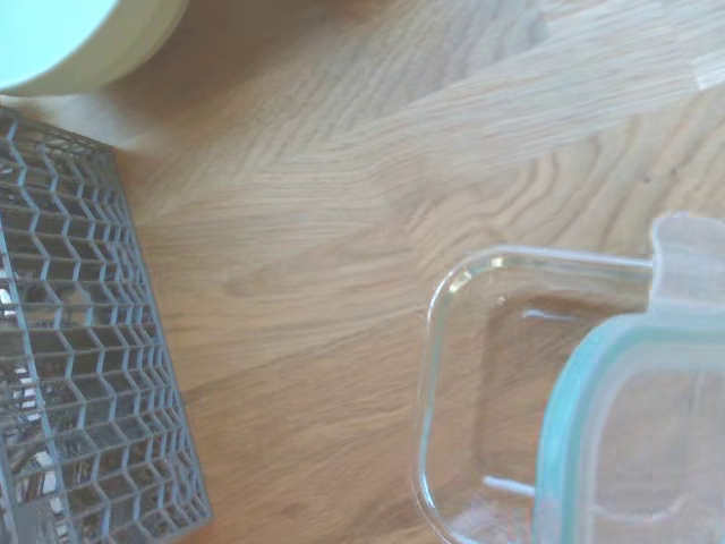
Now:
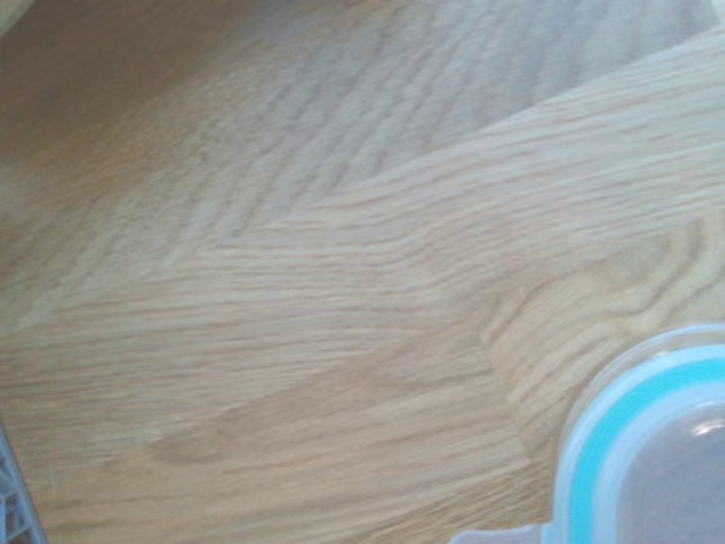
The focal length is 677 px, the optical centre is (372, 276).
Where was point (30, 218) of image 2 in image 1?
[166, 154]
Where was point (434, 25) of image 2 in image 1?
[388, 42]
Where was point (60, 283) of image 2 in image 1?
[180, 192]
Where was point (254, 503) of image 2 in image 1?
[273, 320]
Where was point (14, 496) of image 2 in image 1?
[148, 306]
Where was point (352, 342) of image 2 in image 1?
[332, 229]
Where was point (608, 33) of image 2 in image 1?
[487, 45]
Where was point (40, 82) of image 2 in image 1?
[176, 78]
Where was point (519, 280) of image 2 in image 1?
[427, 194]
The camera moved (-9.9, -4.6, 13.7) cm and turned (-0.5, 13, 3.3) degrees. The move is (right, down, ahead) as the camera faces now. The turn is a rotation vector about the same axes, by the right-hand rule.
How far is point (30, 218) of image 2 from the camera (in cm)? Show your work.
Same point in image 1: (166, 154)
Lens distortion: small
Without the rotation = (166, 154) rotated by (0.5, -13, -3.3) degrees = (-26, 153)
Parallax in y = 153 - 218 = -65 px
Pixels from centre = 153 - 276 = -123 px
Depth = (focal length * move down - pixels from centre * move ahead) / parallax = (677 * (-4.6) - (-123) * 13.7) / (-65) = (-3114.2 - (-1685.1)) / (-65) = -1429.1 / (-65) = 22.0 cm
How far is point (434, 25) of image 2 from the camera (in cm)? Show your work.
Same point in image 1: (388, 42)
Lens distortion: small
Without the rotation = (388, 42) rotated by (0.5, -13, -3.3) degrees = (218, 34)
Parallax in x = 218 - 434 = -216 px
Pixels from centre = 218 - 372 = -154 px
Depth = (focal length * move right - pixels from centre * move ahead) / parallax = (677 * (-9.9) - (-154) * 13.7) / (-216) = (-6702.3 - (-2109.8)) / (-216) = -4592.5 / (-216) = 21.3 cm
